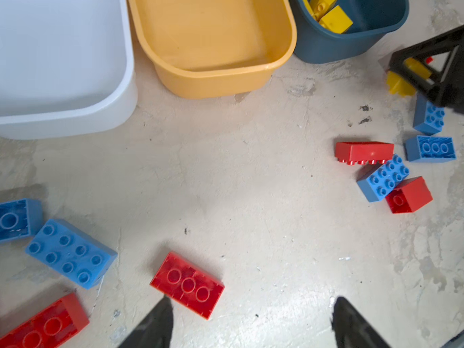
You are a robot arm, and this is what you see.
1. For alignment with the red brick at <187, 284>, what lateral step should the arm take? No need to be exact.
62 mm left
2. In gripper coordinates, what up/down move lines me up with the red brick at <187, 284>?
99 mm down
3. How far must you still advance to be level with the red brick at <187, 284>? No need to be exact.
roughly 93 mm
